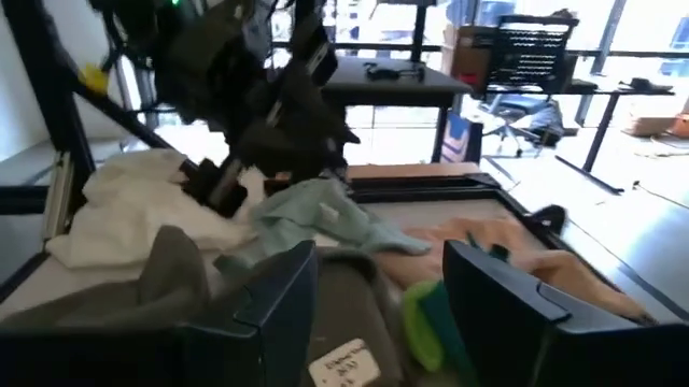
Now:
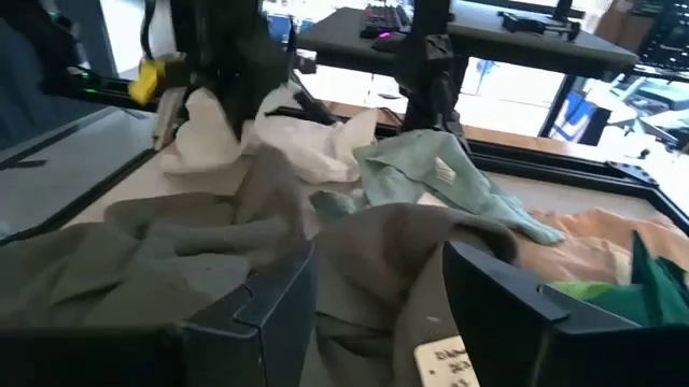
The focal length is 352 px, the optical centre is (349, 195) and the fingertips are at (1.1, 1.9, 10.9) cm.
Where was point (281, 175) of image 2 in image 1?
[182, 249]
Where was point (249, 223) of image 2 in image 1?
[156, 300]
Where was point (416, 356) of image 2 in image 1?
[310, 371]
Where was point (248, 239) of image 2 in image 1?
[157, 314]
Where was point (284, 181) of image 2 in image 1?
[185, 254]
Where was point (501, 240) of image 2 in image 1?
[365, 264]
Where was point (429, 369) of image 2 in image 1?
[321, 379]
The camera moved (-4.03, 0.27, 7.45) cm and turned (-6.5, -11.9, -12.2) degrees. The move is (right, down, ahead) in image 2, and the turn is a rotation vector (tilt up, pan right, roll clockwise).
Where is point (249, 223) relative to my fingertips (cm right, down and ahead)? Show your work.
In image 1: (156, 300)
Lens distortion: small, but there's too little parallax to triangulate reliably
Depth ≈ 30.8 cm
Right of the camera = (x − centre x) × depth / focal length = (249 − 349) × 30.8 / 352 = -8.8 cm
Down from the camera = (y − centre y) × depth / focal length = (223 − 195) × 30.8 / 352 = 2.4 cm
Offset = (right, down, depth) − fingertips = (-8.8, 2.4, 30.8) − (1.1, 1.9, 10.9) = (-9.9, 0.5, 19.9) cm
Is that point where the fingertips would close? no
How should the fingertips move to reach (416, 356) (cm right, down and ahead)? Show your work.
In image 1: (310, 371)
Lens distortion: small
With the camera's turn undone = (310, 371) rotated by (6.5, 11.9, 12.2) degrees = (353, 318)
Disparity in x = 353 − 416 = -63 px
Pixels from centre = 353 − 349 = 4 px
Depth = (focal length × move right − pixels from centre × move ahead) / disparity = (352 × (-4.03) − 4 × 7.45) / (-63) = (-1418.56 − 29.8) / (-63) = -1448.36 / (-63) = 23.0 cm
Right of the camera = (x − centre x) × depth / focal length = (416 − 349) × 23.0 / 352 = 4.4 cm
Down from the camera = (y − centre y) × depth / focal length = (356 − 195) × 23.0 / 352 = 10.5 cm
Offset = (right, down, depth) − fingertips = (4.4, 10.5, 23.0) − (1.1, 1.9, 10.9) = (3.3, 8.6, 12.1) cm
Is that point where the fingertips would close? no
